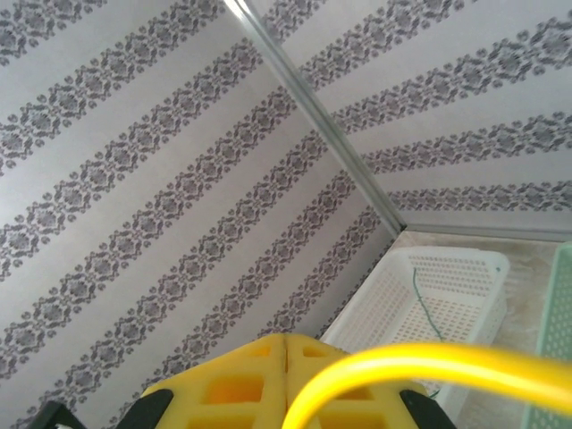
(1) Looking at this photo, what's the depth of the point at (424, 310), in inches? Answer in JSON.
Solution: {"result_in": 27.6}
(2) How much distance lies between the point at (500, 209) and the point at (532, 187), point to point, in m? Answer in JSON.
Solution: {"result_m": 0.098}
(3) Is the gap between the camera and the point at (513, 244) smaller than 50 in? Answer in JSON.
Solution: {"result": true}
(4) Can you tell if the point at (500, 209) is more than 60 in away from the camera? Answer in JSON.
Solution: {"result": false}
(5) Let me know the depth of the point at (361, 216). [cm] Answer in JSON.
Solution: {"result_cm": 98.4}
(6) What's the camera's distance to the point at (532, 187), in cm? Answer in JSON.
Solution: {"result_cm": 63.8}
